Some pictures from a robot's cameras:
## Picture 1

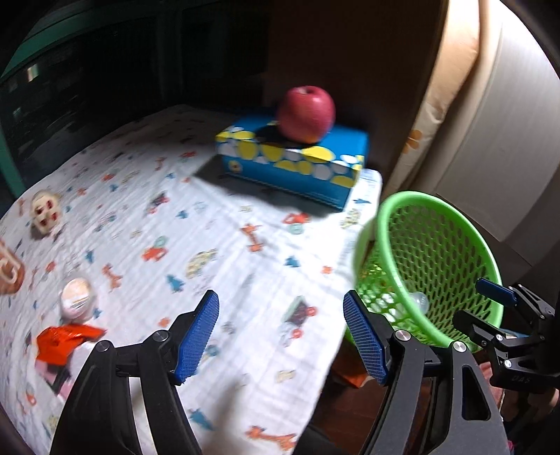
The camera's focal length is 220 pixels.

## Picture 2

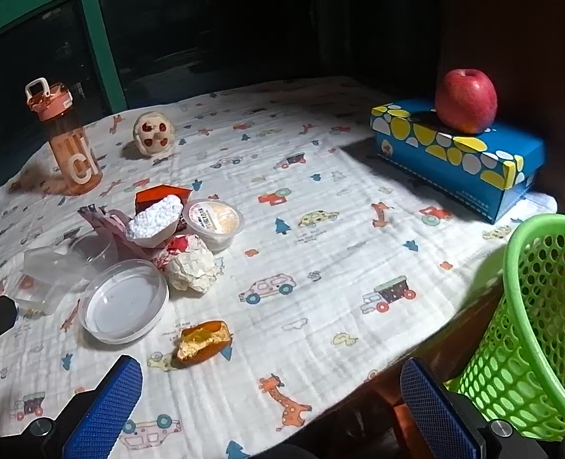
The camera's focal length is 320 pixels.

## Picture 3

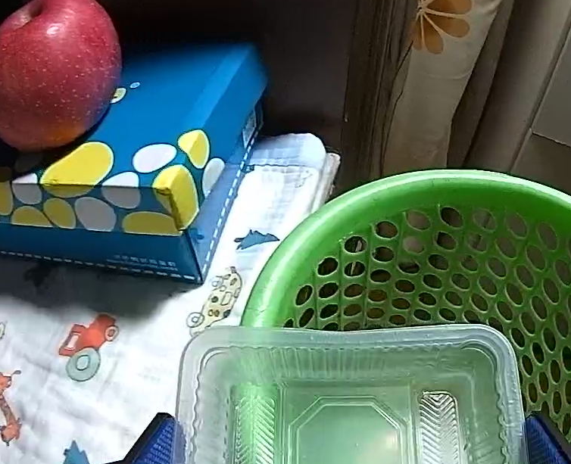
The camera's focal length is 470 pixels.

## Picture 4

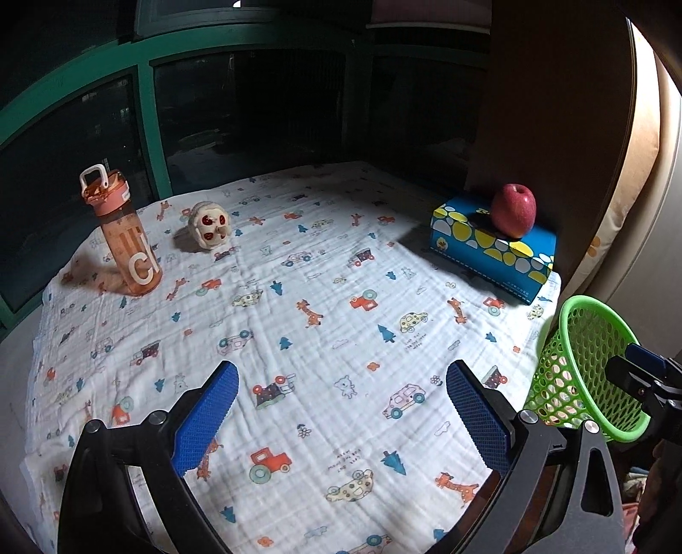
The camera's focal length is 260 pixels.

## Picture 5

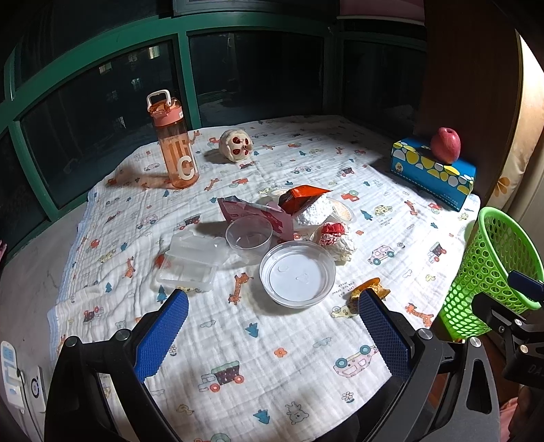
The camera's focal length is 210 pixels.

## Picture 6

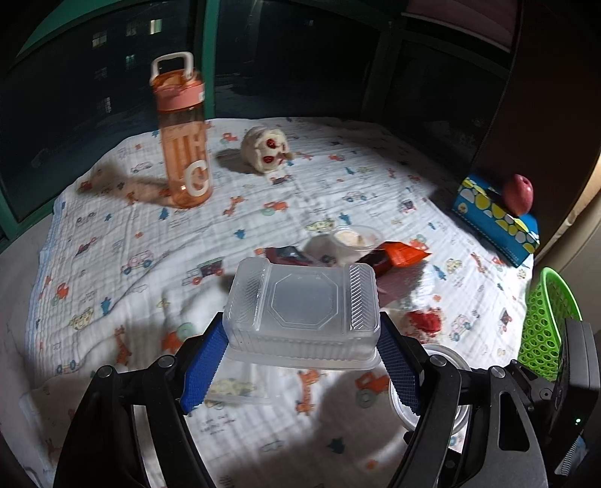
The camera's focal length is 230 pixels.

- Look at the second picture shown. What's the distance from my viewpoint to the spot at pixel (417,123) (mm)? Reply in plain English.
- Its depth is about 379 mm.
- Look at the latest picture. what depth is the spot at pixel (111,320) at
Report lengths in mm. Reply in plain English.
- Looks like 198 mm.
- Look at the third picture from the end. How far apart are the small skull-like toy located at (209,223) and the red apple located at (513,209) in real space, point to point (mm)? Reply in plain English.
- Estimated: 499 mm.
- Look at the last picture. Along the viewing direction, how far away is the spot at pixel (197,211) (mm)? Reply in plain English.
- Depth: 331 mm.
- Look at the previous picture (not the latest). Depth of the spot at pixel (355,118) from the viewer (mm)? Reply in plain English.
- 816 mm.
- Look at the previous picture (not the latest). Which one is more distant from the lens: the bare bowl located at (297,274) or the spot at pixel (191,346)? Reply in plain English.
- I'd go with the bare bowl located at (297,274).
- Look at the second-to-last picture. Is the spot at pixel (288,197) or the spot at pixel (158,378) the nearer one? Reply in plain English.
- The spot at pixel (158,378), by the look of it.
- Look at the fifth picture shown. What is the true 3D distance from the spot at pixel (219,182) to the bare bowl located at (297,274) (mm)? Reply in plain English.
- ~304 mm
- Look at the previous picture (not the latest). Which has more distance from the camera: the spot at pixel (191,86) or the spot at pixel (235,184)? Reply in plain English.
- The spot at pixel (191,86) is more distant.
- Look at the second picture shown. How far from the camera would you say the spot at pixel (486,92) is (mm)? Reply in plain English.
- It's roughly 306 mm from the lens.
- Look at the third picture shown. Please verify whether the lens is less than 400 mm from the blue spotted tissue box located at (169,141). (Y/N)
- Y
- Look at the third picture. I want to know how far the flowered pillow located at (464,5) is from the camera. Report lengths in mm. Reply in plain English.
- Approximately 516 mm.
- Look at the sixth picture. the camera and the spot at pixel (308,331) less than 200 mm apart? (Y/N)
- Y
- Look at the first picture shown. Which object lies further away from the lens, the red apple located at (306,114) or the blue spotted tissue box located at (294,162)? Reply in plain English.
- That would be the blue spotted tissue box.
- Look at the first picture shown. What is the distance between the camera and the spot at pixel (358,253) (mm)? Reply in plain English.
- Its depth is about 272 mm.
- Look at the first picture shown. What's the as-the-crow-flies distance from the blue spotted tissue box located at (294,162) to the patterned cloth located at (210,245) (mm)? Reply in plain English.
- roughly 160 mm
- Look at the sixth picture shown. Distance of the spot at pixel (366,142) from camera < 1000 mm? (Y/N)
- Y
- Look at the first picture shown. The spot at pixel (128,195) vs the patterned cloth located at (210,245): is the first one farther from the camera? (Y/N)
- Y
